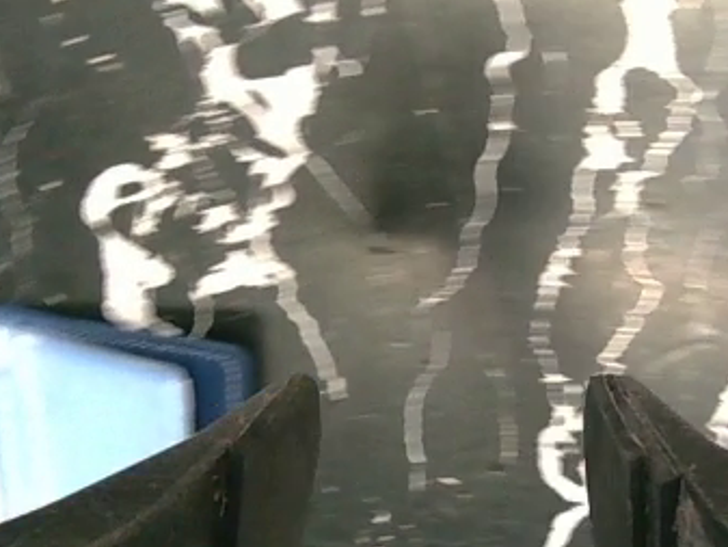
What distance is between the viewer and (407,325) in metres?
0.25

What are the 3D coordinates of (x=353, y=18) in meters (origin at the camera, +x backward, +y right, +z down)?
(-0.225, -0.002, -0.066)

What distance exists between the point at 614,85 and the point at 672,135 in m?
0.02

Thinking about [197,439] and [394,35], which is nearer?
[197,439]

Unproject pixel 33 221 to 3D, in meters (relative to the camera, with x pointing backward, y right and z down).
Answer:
(-0.255, -0.091, -0.014)

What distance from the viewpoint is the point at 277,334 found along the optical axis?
255mm

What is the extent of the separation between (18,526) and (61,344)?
171 mm

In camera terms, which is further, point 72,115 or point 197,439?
point 72,115

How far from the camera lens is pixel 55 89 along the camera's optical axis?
0.24m

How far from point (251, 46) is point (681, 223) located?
126 millimetres

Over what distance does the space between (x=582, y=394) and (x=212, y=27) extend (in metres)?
0.14

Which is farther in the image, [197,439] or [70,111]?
[70,111]

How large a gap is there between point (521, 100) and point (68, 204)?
12.9 cm

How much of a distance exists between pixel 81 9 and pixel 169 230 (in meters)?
0.06

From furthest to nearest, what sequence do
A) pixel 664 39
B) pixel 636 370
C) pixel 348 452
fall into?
pixel 348 452 → pixel 636 370 → pixel 664 39

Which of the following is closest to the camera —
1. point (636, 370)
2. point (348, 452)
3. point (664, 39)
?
point (664, 39)

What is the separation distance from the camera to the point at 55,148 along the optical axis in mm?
247

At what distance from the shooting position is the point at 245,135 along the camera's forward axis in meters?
0.24

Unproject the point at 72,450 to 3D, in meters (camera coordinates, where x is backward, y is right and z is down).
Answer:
(-0.253, -0.081, 0.050)

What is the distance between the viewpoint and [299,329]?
254 mm

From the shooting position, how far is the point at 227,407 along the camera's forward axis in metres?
0.25

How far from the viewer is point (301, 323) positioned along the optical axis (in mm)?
253

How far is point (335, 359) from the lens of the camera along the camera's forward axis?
0.26 metres
